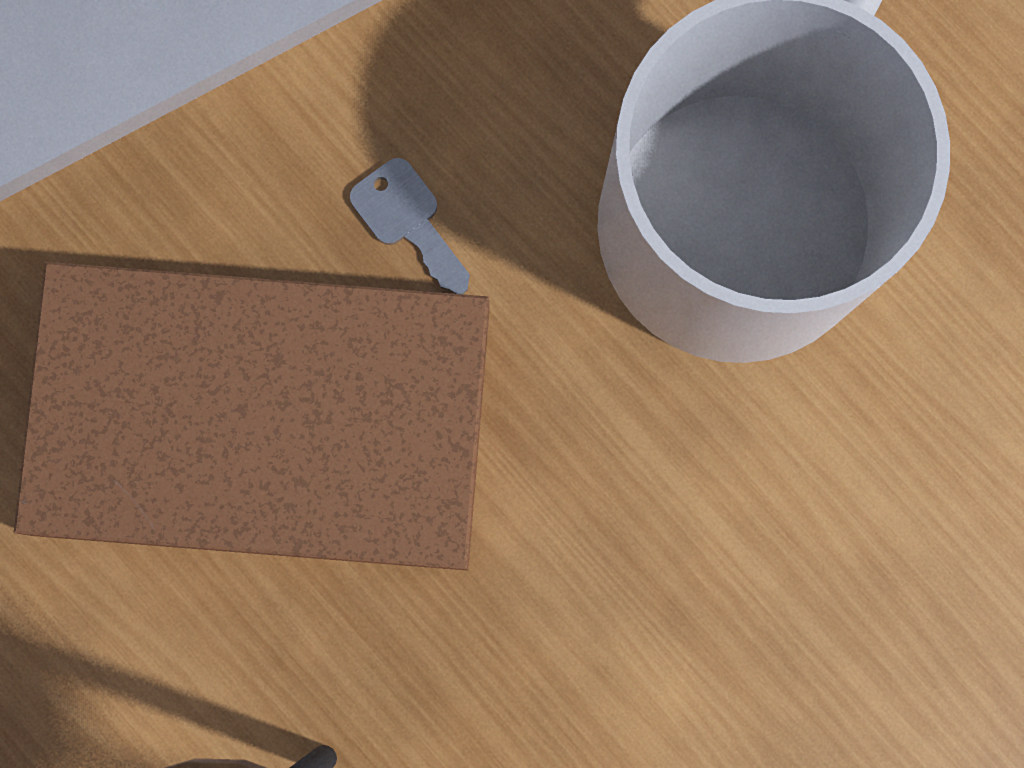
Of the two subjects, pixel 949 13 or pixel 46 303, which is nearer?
pixel 46 303

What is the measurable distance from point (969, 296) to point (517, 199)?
127 mm

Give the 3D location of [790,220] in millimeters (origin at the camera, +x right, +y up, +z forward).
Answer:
(76, 45, 470)

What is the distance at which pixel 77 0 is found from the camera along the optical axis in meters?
0.471

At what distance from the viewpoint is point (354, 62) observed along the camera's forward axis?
0.480 meters

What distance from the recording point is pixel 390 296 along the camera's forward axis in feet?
1.477

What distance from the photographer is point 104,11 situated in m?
0.471

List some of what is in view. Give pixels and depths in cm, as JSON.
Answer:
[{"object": "key", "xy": [408, 219], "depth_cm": 47.1}]

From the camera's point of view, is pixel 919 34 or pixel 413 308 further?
pixel 919 34

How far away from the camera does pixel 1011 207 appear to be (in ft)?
1.560

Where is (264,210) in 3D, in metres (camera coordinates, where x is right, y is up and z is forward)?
(-0.068, 0.048, 0.474)

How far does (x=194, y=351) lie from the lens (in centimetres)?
44.8

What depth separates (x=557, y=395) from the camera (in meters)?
0.468

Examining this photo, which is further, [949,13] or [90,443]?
[949,13]

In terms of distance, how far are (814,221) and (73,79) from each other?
0.674 ft

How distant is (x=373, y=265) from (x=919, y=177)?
0.149 meters

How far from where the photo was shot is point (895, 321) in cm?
47.1

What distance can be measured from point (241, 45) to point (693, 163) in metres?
0.128
